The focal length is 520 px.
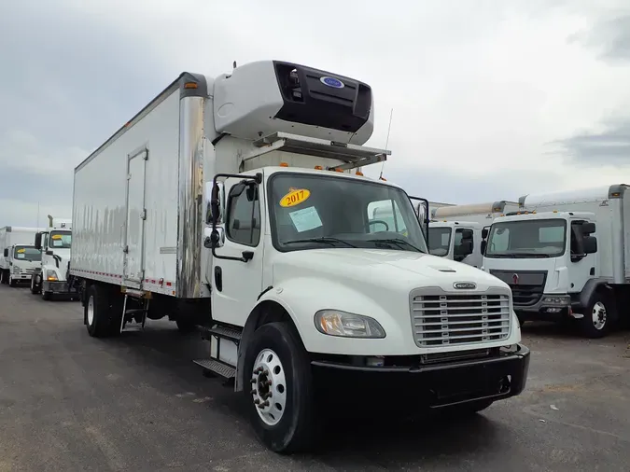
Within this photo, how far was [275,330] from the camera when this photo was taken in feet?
13.9

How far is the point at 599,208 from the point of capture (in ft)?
38.1

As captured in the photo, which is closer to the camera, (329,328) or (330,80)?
(329,328)

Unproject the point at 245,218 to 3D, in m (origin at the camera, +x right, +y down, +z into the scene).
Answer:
(-0.69, -0.17, 5.19)

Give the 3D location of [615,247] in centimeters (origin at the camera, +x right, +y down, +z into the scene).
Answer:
(646, 25, 1124)

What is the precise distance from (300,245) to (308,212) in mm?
395

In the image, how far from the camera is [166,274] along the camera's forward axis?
6.38 metres

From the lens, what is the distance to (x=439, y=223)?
1479 cm

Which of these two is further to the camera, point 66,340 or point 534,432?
point 66,340

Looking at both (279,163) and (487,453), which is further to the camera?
(279,163)

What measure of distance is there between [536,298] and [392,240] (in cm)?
705

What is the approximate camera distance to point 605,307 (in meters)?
11.3

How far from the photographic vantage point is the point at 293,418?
3930 mm

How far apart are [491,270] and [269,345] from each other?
28.8ft

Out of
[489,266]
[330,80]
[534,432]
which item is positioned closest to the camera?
[534,432]

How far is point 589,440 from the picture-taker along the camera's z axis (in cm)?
464

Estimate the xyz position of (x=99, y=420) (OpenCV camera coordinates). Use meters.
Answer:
(-2.09, 1.79, 5.07)

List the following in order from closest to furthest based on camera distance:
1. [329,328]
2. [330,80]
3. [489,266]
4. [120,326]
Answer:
1. [329,328]
2. [330,80]
3. [120,326]
4. [489,266]

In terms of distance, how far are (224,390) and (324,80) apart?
3765mm

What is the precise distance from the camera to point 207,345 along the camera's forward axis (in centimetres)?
888

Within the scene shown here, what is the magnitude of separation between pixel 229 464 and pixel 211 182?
104 inches

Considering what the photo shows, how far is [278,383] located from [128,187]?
5062mm

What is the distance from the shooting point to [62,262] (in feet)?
59.9
